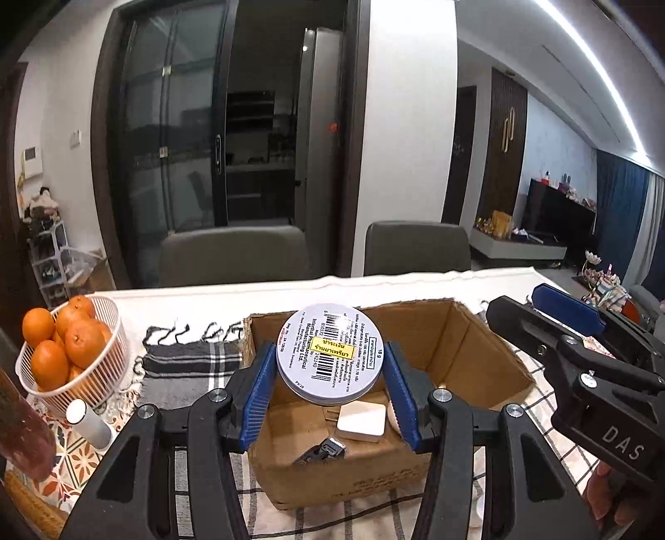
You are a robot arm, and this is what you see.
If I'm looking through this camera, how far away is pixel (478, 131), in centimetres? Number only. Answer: 214.8
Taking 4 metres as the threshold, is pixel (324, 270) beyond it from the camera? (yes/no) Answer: No.
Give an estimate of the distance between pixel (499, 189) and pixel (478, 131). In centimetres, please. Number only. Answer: 71.2
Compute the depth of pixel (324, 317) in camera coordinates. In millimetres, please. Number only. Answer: 119
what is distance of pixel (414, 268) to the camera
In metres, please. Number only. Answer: 0.691
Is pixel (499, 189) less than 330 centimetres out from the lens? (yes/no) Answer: Yes.
